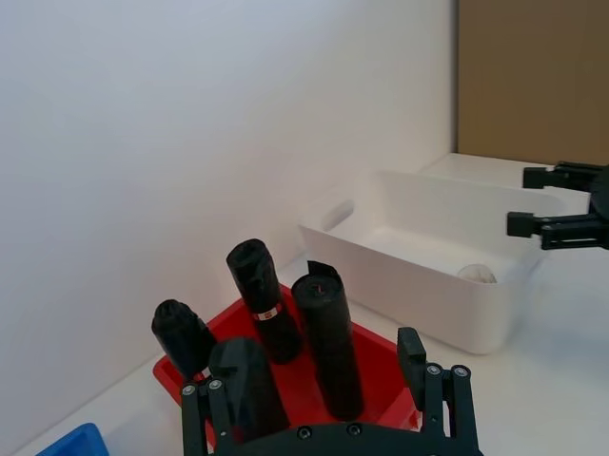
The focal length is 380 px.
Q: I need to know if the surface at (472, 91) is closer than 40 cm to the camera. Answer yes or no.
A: no
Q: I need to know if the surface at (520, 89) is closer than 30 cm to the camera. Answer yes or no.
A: no
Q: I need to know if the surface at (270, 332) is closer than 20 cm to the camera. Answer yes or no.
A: no
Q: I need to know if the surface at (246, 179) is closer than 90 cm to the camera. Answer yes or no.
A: yes
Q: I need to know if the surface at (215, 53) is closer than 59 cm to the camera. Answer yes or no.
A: yes
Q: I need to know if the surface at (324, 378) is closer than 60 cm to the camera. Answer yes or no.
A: yes
